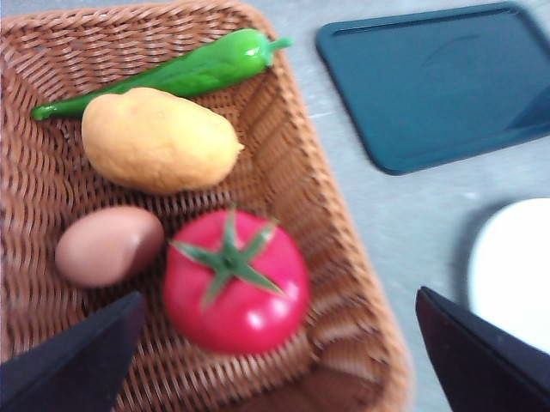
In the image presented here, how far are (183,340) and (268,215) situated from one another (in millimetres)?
103

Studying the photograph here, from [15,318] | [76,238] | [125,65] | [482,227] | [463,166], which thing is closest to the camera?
[15,318]

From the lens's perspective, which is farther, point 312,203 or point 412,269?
point 412,269

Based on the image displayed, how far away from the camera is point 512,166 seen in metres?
0.36

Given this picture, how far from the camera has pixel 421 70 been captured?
1.251ft

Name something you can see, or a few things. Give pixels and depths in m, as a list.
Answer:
- brown egg (107, 245): 0.223 m
- yellow-orange fruit (156, 140): 0.232 m
- tomato (236, 281): 0.196 m
- green pepper (173, 76): 0.279 m

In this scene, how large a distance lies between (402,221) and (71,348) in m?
0.27

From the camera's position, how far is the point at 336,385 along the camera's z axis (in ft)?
0.73

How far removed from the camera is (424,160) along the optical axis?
0.34 metres

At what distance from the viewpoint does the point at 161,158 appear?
0.764 ft

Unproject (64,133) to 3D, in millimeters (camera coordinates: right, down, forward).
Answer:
(-155, -52, 281)

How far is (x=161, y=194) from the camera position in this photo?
0.842ft

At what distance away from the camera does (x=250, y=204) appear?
28.9 centimetres

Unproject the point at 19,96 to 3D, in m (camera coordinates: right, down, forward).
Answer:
(-0.170, -0.071, 0.253)

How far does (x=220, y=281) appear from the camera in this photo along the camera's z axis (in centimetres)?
19.5

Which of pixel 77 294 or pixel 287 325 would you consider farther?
pixel 77 294

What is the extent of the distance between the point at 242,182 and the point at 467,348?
0.22 metres

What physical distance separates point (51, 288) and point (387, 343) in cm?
18.7
